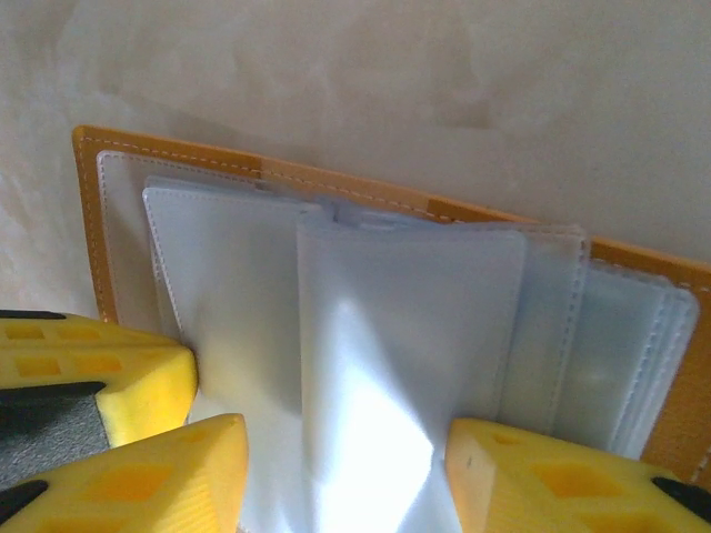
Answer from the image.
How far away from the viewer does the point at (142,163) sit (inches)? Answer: 4.7
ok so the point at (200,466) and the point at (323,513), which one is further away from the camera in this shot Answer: point at (323,513)
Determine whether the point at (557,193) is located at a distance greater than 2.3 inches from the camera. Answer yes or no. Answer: yes
